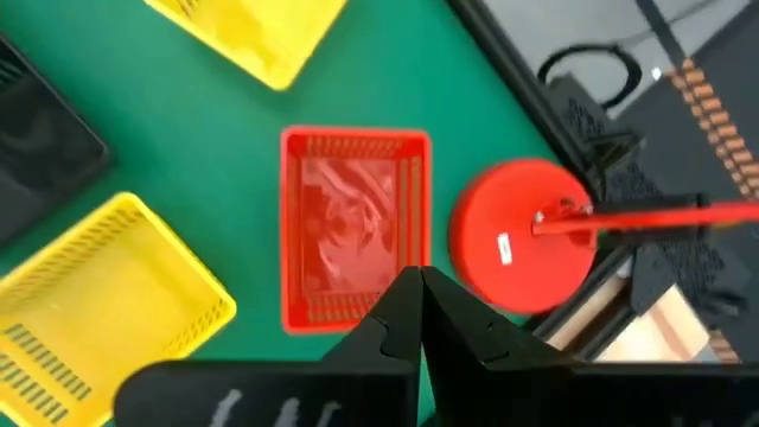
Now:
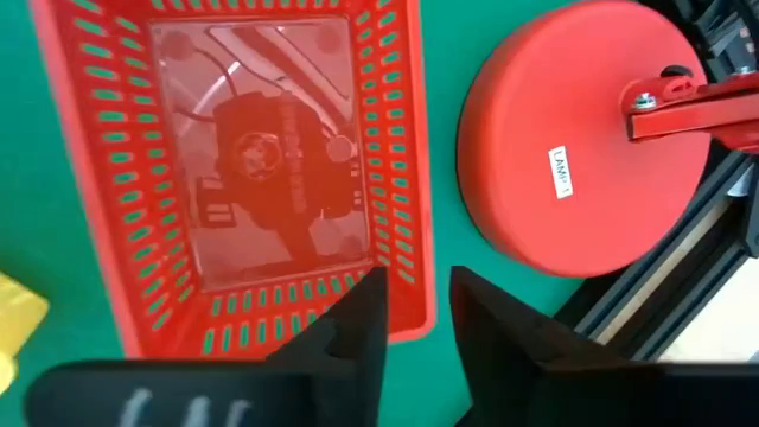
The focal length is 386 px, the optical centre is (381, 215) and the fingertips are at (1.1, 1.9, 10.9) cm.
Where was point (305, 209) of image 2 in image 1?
[362, 258]
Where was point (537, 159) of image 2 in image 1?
[491, 242]
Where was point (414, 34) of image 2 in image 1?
[427, 171]
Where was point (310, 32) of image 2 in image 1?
[375, 165]
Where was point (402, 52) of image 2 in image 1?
[421, 178]
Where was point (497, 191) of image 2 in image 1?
[468, 257]
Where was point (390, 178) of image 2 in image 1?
[411, 243]
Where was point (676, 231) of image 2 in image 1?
[584, 291]
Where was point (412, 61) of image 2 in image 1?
[425, 183]
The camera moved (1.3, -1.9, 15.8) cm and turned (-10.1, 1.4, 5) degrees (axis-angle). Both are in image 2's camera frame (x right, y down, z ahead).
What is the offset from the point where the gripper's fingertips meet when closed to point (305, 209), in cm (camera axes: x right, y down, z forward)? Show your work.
Same point in image 1: (362, 258)
Lens distortion: small
With the camera's turn undone = (362, 258) rotated by (10.1, -1.4, -5) degrees = (353, 192)
Shift in x = 353 - 305 = 48 px
Pixels from centre = 353 - 381 = -28 px
Depth = (focal length * move right - pixels from centre * move ahead) / shift = (386 * 1.3 - (-28) * 15.8) / 48 = (501.8 - (-442.4)) / 48 = 944.2 / 48 = 19.7 cm
Right of the camera = (x - centre x) * depth / focal length = (305 - 381) * 19.7 / 386 = -3.9 cm
Down from the camera = (y - centre y) * depth / focal length = (209 - 215) * 19.7 / 386 = -0.3 cm
From the fingertips = (right, down, depth) - fingertips = (-3.9, -0.3, 19.7) - (1.1, 1.9, 10.9) = (-5.0, -2.2, 8.8) cm
If I closed now, would that point be between the fingertips? no
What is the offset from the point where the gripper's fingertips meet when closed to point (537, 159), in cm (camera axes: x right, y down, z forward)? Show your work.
Same point in image 1: (491, 242)
Lens distortion: small
With the camera's turn undone = (491, 242) rotated by (10.1, -1.4, -5) degrees = (480, 165)
Shift in x = 480 - 537 = -57 px
Pixels from centre = 480 - 381 = 99 px
Depth = (focal length * move right - pixels from centre * move ahead) / shift = (386 * 1.3 - 99 * 15.8) / (-57) = (501.8 - 1564.2) / (-57) = -1062.4 / (-57) = 18.6 cm
Right of the camera = (x - centre x) * depth / focal length = (537 - 381) * 18.6 / 386 = 7.5 cm
Down from the camera = (y - centre y) * depth / focal length = (159 - 215) * 18.6 / 386 = -2.7 cm
From the fingertips = (right, down, depth) - fingertips = (7.5, -2.7, 18.6) - (1.1, 1.9, 10.9) = (6.4, -4.6, 7.7) cm
If I closed now, would that point be between the fingertips? no
